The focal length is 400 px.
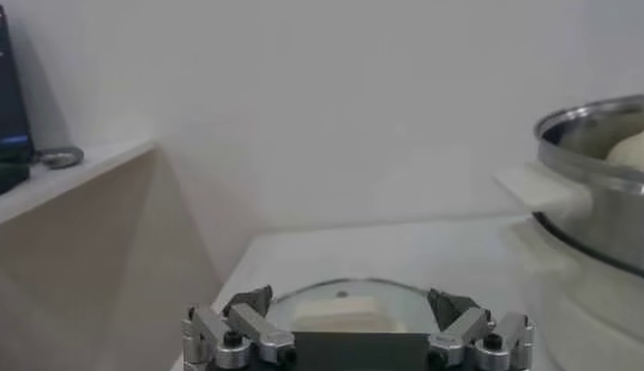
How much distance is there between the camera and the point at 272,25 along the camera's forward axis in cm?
63.8

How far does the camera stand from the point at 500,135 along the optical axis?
629 mm

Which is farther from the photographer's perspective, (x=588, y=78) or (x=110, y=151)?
(x=110, y=151)

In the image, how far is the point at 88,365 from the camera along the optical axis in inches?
38.42

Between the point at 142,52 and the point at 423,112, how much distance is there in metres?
0.49

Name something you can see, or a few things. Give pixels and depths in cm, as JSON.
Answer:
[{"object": "lid", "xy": [347, 312], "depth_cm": 39.5}, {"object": "steamer wall", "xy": [635, 228], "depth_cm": 24.5}]

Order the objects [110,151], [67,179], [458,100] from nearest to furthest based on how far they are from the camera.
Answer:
1. [67,179]
2. [458,100]
3. [110,151]

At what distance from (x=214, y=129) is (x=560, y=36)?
0.57 meters

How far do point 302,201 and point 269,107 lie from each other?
0.18 meters

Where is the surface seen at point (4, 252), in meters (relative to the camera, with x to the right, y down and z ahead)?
(-0.711, 0.151, 0.897)

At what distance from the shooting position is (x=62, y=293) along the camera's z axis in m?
0.91

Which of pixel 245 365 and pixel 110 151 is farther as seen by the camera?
pixel 110 151

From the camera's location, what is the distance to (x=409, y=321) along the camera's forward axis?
1.499 ft

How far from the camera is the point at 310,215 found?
73.4cm

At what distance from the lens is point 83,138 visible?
0.77 metres

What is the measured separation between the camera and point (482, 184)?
66.0cm

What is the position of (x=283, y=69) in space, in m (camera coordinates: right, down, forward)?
(-0.062, -0.190, 0.657)

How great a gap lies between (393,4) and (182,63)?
0.36 m
